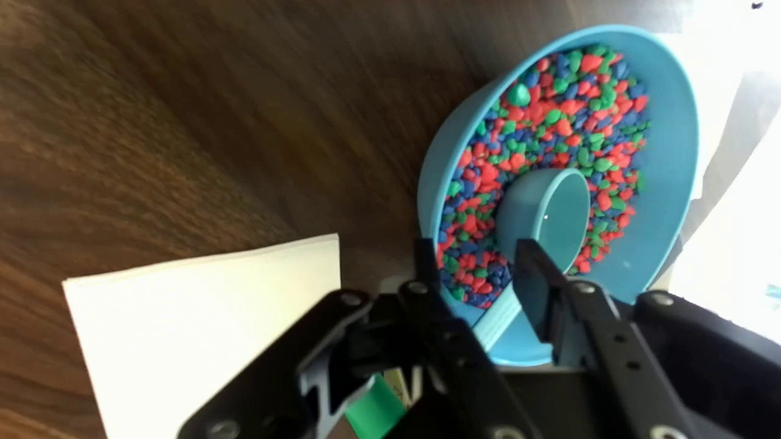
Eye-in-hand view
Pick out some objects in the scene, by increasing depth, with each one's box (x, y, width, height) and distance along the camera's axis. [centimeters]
white paper napkin: [63, 235, 277, 204], 21.7 cm
green plastic object: [507, 84, 24, 22], 23.4 cm
colorful pebble: [437, 45, 213, 264], 25.7 cm

